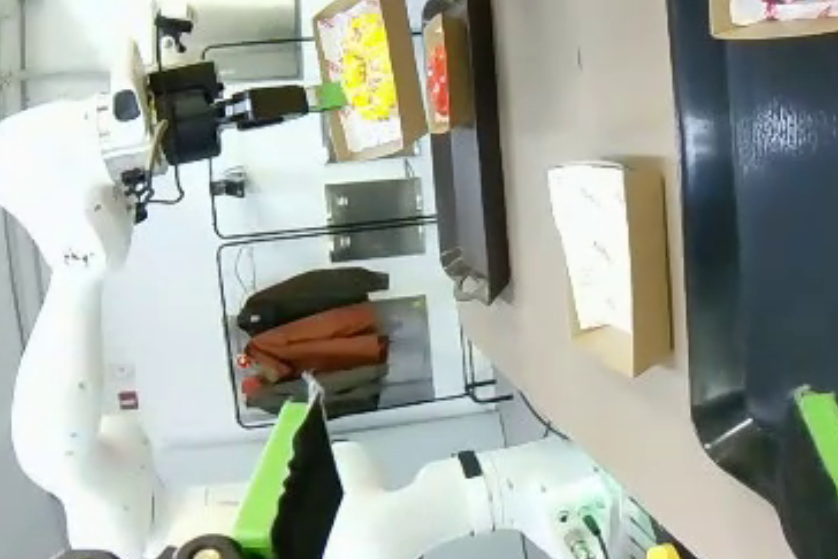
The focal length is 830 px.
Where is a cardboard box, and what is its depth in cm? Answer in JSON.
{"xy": [606, 286], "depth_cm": 64.3}
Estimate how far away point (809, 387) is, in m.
0.40
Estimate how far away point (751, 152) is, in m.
0.43
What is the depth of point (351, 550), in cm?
95.3
